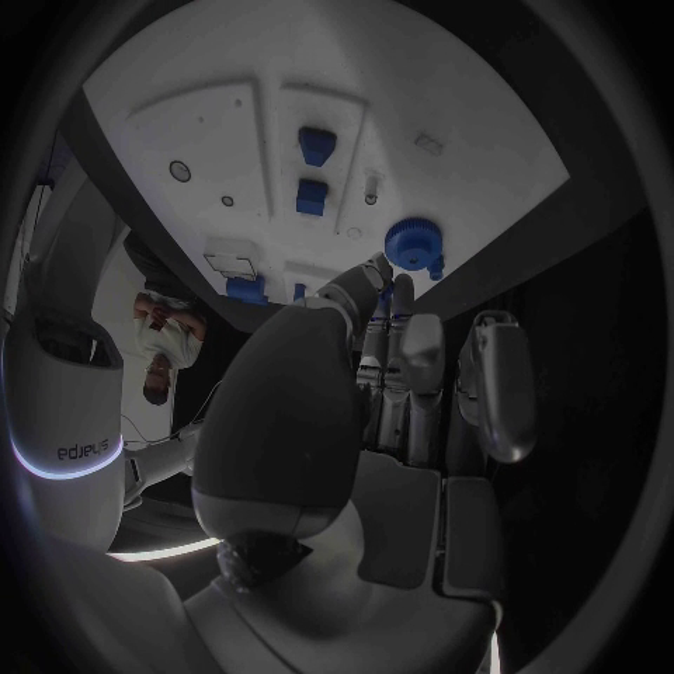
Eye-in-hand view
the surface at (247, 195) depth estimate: 13.8 centimetres
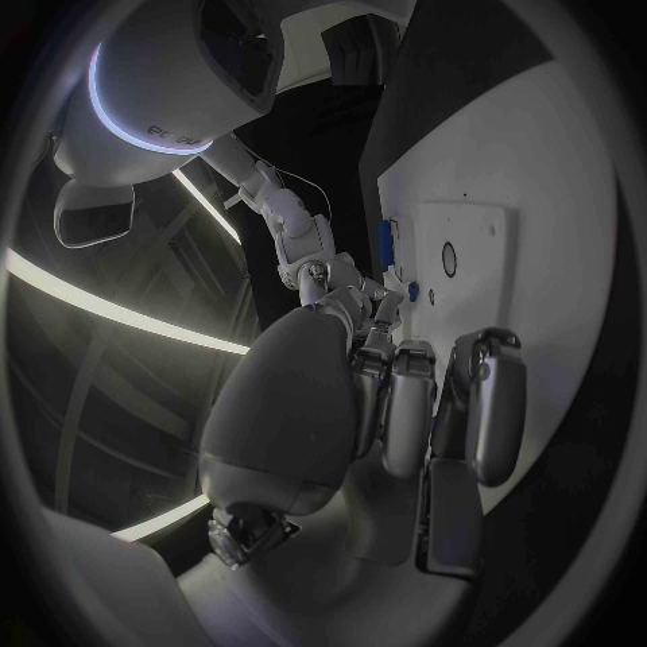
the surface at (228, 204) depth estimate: 129.7 centimetres
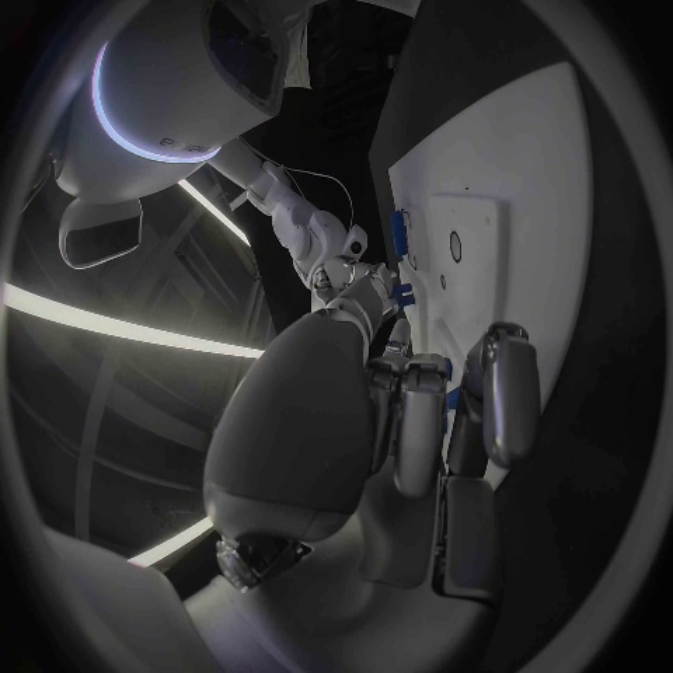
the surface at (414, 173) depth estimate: 19.2 centimetres
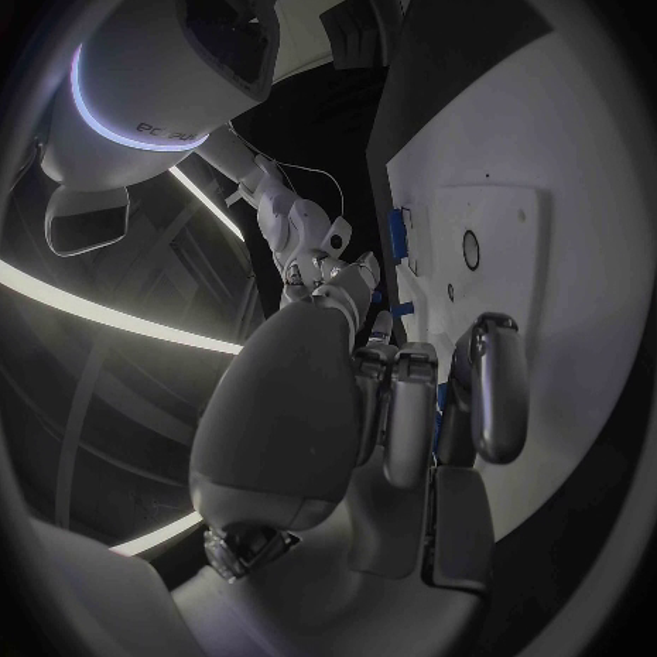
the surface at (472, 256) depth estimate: 9.8 centimetres
